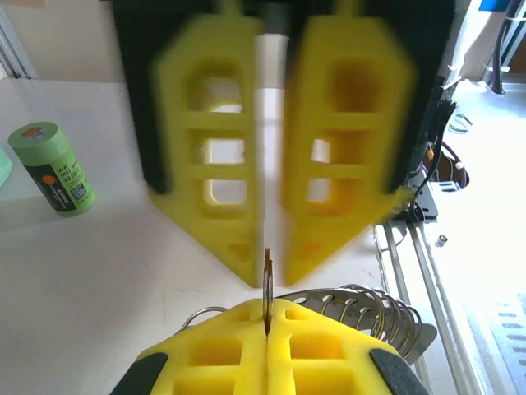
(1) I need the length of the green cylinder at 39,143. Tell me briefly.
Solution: It's about 4.5 inches long.
